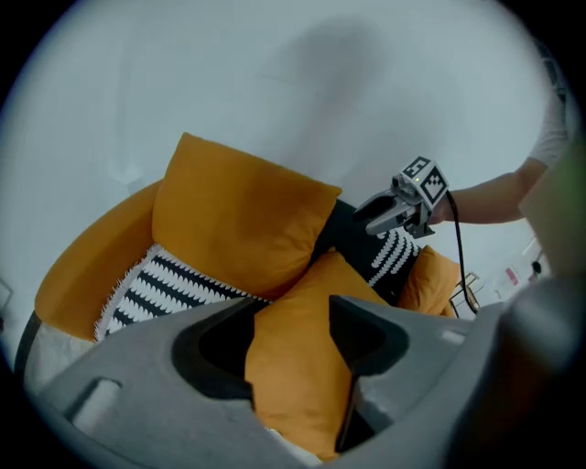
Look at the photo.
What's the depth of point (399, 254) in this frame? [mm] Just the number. 522
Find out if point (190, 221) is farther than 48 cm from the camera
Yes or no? no
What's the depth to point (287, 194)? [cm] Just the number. 34.2
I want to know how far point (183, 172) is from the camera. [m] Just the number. 0.310
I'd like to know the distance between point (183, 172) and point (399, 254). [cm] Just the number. 84.9
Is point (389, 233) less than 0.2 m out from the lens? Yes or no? no
